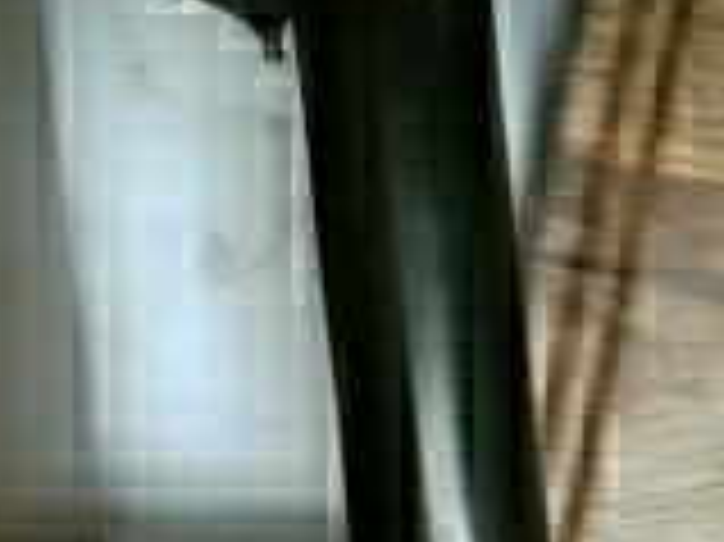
From the spot at pixel (694, 503), how far is the spot at pixel (626, 20), in cm?
7.2 centimeters
Can you tell if the spot at pixel (626, 20) is more than 35 centimeters away from the camera? Answer yes or no.
no
How far away does the spot at pixel (635, 29) sit from the point where this was shot, in cm?
21.0 centimeters
